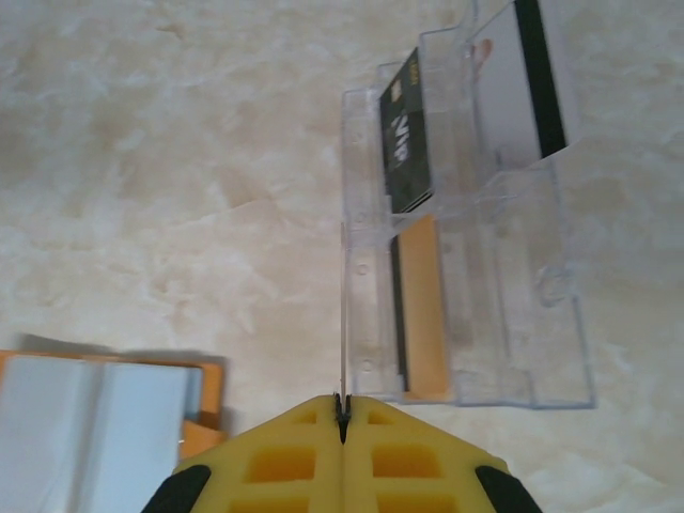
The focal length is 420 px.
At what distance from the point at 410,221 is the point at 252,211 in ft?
0.423

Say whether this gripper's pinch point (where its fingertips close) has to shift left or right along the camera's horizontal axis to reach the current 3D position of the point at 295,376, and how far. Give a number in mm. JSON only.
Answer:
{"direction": "left", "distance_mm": 30}

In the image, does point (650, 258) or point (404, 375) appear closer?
point (404, 375)

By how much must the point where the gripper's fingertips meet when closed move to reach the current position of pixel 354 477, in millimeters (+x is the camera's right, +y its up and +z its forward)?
(1, 4, -33)

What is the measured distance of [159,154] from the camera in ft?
1.051

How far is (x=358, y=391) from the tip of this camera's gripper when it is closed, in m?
0.172

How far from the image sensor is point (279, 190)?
301 mm

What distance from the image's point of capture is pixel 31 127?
34.1cm

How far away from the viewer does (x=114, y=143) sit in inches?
12.90

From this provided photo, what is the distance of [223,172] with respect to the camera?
31.0 centimetres

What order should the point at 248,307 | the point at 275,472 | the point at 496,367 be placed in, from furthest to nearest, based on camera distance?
the point at 248,307 > the point at 496,367 > the point at 275,472

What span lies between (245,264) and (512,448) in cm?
20.3

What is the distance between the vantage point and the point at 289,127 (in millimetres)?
314

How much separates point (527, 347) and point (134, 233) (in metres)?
0.279

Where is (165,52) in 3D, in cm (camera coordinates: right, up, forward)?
(-14.7, 17.3, 34.5)

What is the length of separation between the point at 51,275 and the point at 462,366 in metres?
0.295

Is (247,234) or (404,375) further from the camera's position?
(247,234)

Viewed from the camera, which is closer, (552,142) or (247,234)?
(552,142)

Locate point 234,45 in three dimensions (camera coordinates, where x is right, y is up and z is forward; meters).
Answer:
(-0.087, 0.175, 0.339)

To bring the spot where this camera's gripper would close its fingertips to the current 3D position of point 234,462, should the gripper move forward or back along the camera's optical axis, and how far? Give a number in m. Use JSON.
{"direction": "back", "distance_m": 0.029}

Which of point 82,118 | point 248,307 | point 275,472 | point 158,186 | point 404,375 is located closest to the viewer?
point 275,472

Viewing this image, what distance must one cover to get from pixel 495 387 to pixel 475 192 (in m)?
0.124

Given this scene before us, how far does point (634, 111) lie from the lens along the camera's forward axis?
0.287 meters

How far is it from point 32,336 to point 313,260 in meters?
0.206

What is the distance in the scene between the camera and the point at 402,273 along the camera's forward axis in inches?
8.81

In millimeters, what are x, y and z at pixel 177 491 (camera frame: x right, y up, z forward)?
(-23, -32, 57)

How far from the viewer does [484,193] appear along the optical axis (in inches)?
7.76
